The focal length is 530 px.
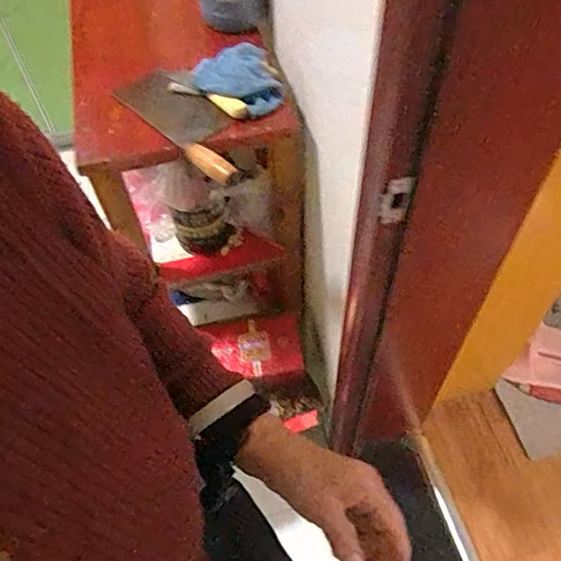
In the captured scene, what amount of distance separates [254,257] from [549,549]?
3.220 ft

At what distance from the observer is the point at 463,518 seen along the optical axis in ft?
4.299

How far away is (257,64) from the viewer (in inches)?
33.57

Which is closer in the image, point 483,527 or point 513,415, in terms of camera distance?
point 483,527

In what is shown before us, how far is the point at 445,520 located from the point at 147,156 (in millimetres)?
1101

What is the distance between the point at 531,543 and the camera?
1270mm

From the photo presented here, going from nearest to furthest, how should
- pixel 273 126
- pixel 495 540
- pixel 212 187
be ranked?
pixel 273 126 < pixel 212 187 < pixel 495 540

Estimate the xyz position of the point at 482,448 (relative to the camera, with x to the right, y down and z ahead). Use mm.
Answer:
(531, 441, 1400)

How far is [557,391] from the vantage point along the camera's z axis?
4.876 ft

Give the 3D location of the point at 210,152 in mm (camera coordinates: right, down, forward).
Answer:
(-100, -183, 760)

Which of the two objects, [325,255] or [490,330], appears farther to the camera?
[490,330]

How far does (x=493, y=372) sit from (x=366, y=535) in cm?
108.7

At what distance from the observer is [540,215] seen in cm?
116.1

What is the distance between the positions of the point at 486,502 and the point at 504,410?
0.840 ft

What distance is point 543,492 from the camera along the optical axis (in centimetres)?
133.3

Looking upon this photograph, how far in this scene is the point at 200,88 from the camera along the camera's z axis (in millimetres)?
850

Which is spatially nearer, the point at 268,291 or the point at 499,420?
the point at 268,291

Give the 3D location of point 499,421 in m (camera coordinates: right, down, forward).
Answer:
(0.593, 0.380, 1.440)

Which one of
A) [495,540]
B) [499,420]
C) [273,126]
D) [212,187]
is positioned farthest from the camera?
[499,420]

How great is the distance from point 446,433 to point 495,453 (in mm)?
129

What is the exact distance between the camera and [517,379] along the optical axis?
150.5 centimetres

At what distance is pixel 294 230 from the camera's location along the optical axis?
43.26 inches

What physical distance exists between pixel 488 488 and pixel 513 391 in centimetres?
28.7
